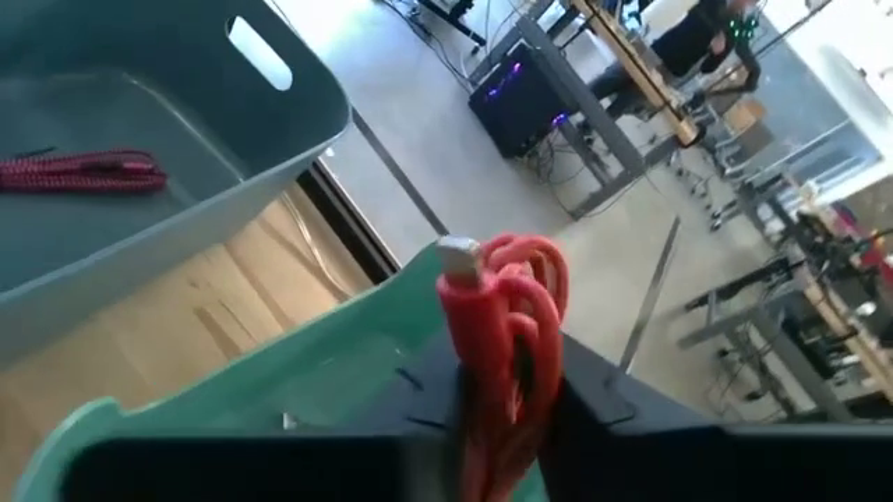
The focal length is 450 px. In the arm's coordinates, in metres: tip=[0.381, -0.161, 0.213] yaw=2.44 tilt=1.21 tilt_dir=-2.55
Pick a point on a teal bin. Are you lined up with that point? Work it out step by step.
Teal bin: at (314, 375)
Where the gripper would land if lowered vertically: (499, 328)
Gap right in the picture ~ 0.026 m, after correcting for the viewing angle (in raw pixels, the point is left of the landing spot)
Gap up in the picture ~ 0.090 m, after correcting for the viewing angle (in raw pixels, the point is below the landing spot)
Picture right, in the arm's axes = (cos(yaw), sin(yaw)) = (cos(2.44), sin(2.44)) = (-0.764, 0.645)
Picture up, in the arm's axes = (-sin(yaw), cos(yaw)) = (-0.645, -0.764)
Move = gap right * picture right + gap up * picture up = 0.026 * (-0.764, 0.645) + 0.090 * (-0.645, -0.764) = (-0.078, -0.052) m
Target = tip + move = (0.381, -0.161) + (-0.078, -0.052) = (0.303, -0.213) m
Distance to move = sqrt((-0.078)**2 + (-0.052)**2) = 0.094 m
Lined up (within 0.02 m)? 0.094 >= 0.02, so no
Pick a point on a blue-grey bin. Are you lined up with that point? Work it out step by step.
Blue-grey bin: at (129, 75)
Where the gripper would land if lowered vertically: (499, 328)
Gap right in the picture ~ -0.170 m
Gap up in the picture ~ 0.262 m
Picture right, in the arm's axes = (cos(yaw), sin(yaw)) = (cos(2.44), sin(2.44)) = (-0.764, 0.645)
Picture up, in the arm's axes = (-sin(yaw), cos(yaw)) = (-0.645, -0.764)
Move = gap right * picture right + gap up * picture up = -0.170 * (-0.764, 0.645) + 0.262 * (-0.645, -0.764) = (-0.039, -0.310) m
Target = tip + move = (0.381, -0.161) + (-0.039, -0.310) = (0.342, -0.471) m
Distance to move = sqrt((-0.039)**2 + (-0.310)**2) = 0.312 m
Lined up (within 0.02 m)? 0.312 >= 0.02, so no
